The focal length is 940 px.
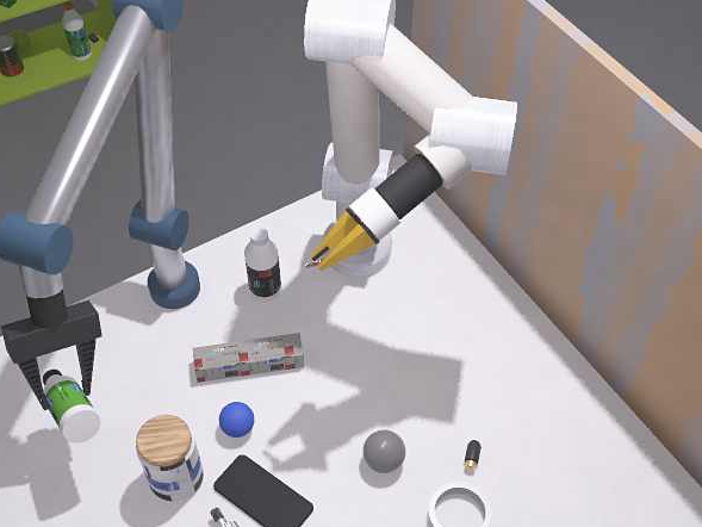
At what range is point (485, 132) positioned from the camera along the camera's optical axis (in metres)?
1.214

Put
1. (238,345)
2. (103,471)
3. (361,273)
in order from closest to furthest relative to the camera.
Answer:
(103,471), (238,345), (361,273)

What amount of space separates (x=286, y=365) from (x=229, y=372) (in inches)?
3.75

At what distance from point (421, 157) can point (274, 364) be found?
0.487 metres

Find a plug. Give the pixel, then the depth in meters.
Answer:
[472,454], 1.456 meters

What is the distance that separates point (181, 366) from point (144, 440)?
24.5 cm

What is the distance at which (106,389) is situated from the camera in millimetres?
1550

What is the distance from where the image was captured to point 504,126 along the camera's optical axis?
121.3cm

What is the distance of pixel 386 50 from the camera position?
3.995 ft

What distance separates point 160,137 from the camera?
1.410m

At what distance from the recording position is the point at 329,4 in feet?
3.964

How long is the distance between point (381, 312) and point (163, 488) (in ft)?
1.605

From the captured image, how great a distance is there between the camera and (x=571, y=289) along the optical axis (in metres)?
1.566

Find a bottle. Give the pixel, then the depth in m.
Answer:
(70,407), 1.322 m

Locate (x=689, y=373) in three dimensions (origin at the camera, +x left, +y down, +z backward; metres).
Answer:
(-0.493, 0.161, -1.380)

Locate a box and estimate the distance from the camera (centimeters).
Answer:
(248, 357), 154.4 centimeters

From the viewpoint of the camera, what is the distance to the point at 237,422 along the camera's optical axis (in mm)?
1457

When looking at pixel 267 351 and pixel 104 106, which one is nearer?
pixel 104 106

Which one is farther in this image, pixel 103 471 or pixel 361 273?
pixel 361 273

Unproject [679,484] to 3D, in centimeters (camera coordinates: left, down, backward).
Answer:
(-50.6, 34.0, -145.1)
